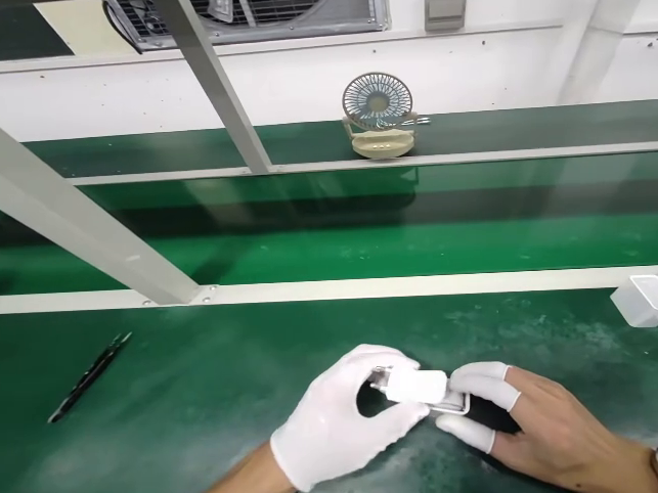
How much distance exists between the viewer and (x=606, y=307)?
34.2cm

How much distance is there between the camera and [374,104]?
0.666m

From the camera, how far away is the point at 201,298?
0.498 metres

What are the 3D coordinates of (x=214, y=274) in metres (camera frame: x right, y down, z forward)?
(-0.170, 0.056, 0.542)

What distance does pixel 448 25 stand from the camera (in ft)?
5.095

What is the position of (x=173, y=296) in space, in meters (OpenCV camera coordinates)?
(-0.198, 0.087, 0.475)

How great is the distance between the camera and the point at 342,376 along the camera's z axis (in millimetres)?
273

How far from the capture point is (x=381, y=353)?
285mm

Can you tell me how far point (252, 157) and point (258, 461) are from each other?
27.01 inches

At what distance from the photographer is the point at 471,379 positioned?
9.78 inches

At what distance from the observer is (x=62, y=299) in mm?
547

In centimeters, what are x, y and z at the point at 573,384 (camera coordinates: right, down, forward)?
(24.7, 18.7, 29.0)

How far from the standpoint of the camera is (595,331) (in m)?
0.322
